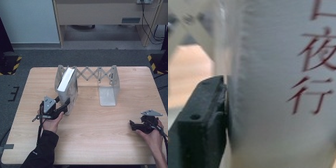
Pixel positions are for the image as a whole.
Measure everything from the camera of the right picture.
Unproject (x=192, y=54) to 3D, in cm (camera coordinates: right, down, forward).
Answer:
(-9.5, -4.7, 40.5)

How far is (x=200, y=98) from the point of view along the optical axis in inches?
3.46

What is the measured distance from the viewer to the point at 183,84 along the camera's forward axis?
1.090ft

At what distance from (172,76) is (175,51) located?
9.7 centimetres

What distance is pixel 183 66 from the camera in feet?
1.22

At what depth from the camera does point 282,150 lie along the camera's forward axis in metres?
0.08

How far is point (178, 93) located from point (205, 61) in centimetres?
9.1

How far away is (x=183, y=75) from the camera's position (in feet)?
1.15

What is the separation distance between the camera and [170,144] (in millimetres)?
67

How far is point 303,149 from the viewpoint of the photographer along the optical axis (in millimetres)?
80

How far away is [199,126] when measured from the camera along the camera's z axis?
7.3 cm

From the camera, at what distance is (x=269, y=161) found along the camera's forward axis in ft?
0.27

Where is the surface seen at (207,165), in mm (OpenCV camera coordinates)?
(-13, 24, 76)

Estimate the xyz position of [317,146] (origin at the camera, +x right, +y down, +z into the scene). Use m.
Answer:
(0.021, 0.020, 0.081)
